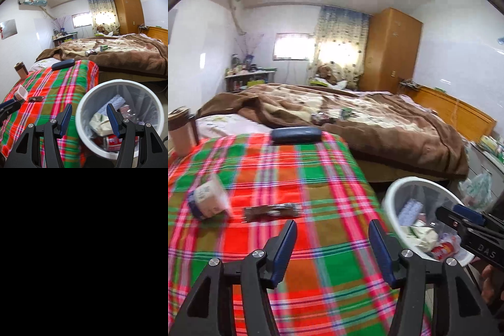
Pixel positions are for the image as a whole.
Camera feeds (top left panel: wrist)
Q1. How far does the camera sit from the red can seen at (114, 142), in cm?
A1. Roughly 13.4 centimetres from the viewpoint.

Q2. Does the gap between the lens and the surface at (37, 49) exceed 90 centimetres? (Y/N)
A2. Y.

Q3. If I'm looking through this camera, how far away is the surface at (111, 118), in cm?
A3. 8.9 centimetres.

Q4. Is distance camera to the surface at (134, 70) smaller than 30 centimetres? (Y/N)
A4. N.

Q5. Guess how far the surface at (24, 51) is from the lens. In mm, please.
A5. It's 1180 millimetres away.

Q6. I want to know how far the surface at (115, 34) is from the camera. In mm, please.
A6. Close to 1960 millimetres.

